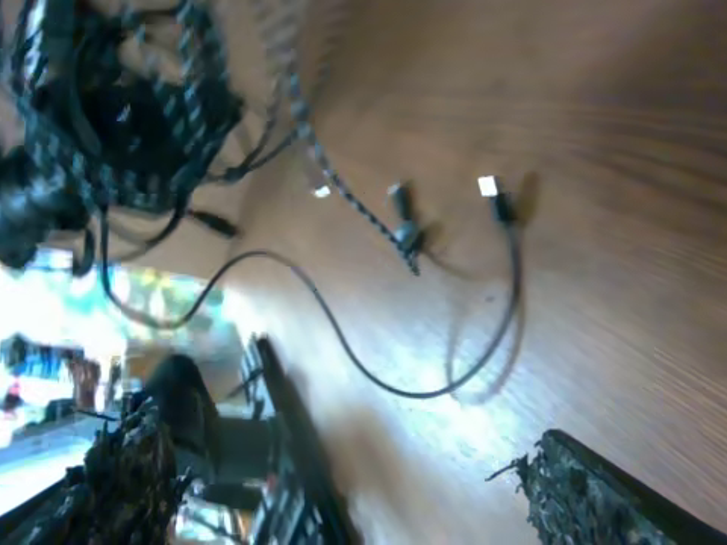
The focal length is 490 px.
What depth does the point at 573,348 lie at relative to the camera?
0.847ft

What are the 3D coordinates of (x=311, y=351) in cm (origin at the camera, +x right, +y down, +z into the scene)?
(-5.7, 8.7, 54.1)

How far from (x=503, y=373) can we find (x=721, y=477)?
12.1cm

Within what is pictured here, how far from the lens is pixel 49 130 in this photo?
26.4cm

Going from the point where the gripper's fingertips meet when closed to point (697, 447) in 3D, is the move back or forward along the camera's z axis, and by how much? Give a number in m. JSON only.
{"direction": "forward", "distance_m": 0.104}

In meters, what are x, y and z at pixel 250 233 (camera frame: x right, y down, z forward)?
(-0.198, -0.068, 0.860)

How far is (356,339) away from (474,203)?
176 millimetres

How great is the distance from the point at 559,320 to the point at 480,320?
6.1 centimetres

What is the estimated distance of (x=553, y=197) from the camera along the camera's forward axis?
0.958 ft

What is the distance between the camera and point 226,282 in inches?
36.95

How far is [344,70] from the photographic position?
2.079 ft

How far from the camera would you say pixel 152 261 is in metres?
0.924

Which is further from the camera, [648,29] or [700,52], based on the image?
[648,29]

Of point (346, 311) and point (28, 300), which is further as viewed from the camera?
point (28, 300)

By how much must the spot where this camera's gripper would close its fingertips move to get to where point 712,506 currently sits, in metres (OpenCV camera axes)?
(0.137, 0.056, 0.096)

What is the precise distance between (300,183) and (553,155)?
443 millimetres

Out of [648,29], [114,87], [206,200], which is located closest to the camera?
[648,29]

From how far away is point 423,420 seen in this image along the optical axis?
0.351m

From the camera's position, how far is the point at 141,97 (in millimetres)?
285

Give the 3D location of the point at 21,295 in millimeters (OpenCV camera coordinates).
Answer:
(-1600, 110, 2270)

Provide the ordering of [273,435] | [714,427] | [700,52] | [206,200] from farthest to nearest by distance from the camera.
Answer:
1. [206,200]
2. [273,435]
3. [700,52]
4. [714,427]

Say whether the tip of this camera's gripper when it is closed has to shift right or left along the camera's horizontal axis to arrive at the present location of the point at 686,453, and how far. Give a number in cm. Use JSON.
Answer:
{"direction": "right", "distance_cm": 13.4}

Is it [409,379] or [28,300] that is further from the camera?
[28,300]

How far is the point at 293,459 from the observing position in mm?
457

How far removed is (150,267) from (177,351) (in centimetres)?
182.4

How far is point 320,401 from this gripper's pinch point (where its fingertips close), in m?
0.416

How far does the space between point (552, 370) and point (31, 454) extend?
0.416 m
